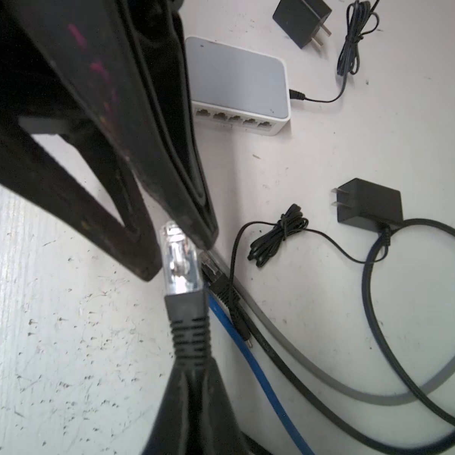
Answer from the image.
Depth aside, aligning with the plug seen at (182, 268) needs a move of 0.3 cm to the left and 3.7 cm up.
Right now, the switch seen at (239, 74) is 22.7 cm from the gripper tips.
Aiming the tool tip at the black boot seen at (189, 330) without moving forward requires 0.1 cm to the left and 2.3 cm up.
The remaining forward travel before the fingers are even with the plug seen at (182, 268) is 0.8 cm.
